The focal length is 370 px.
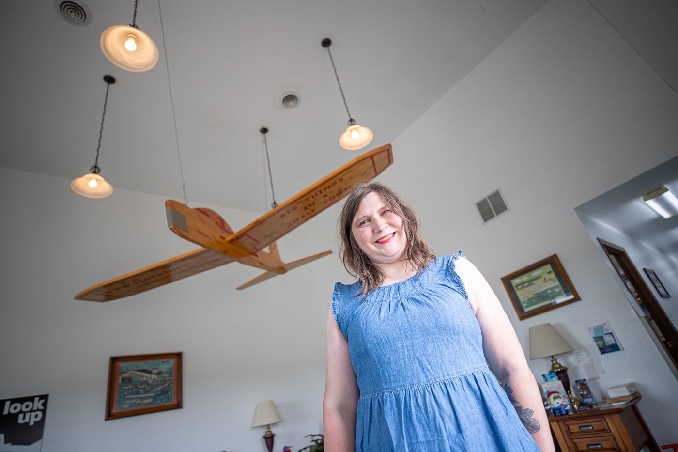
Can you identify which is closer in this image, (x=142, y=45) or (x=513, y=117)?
(x=142, y=45)

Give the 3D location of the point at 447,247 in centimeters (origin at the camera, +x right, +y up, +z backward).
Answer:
(136, -27, -459)

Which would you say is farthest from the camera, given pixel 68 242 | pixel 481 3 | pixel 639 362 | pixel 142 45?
pixel 68 242

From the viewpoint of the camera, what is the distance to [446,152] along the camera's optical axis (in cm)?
480

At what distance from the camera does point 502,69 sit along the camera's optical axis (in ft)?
14.0

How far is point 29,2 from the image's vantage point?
3.03 m

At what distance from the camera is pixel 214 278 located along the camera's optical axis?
5.52 m

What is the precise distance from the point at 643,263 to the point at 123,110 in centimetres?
668

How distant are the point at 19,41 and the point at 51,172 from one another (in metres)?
1.92

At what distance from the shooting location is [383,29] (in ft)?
12.9

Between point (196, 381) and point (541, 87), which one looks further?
point (196, 381)

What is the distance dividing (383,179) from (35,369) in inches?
188

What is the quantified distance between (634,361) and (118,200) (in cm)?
612

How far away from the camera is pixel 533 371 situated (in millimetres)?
3561

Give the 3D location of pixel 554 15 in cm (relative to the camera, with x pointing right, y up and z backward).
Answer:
(224, 219, -381)

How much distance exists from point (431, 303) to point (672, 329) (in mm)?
4222

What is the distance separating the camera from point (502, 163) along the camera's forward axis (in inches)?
162

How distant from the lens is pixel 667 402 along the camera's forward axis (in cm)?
280

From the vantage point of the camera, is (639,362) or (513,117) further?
(513,117)

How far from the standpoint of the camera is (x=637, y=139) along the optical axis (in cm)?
314

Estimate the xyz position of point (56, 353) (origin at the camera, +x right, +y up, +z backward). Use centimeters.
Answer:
(-305, -138, -396)

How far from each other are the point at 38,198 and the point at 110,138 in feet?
3.97

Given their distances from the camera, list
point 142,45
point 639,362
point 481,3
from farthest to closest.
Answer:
point 481,3
point 639,362
point 142,45
